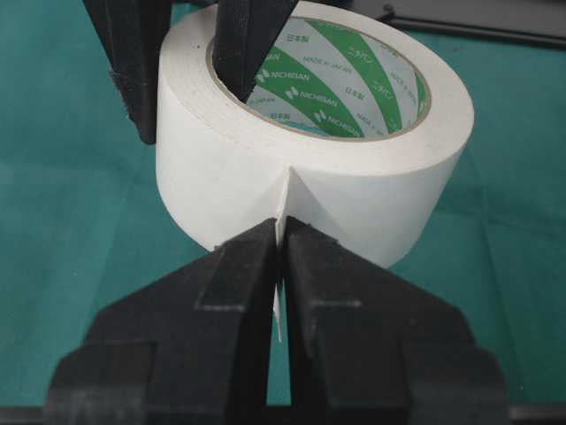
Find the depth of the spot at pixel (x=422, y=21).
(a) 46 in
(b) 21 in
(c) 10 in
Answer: (b)
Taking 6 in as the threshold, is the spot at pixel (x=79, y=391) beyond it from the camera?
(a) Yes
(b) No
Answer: (b)
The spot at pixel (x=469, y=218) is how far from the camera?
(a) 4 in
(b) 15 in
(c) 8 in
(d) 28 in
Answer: (b)
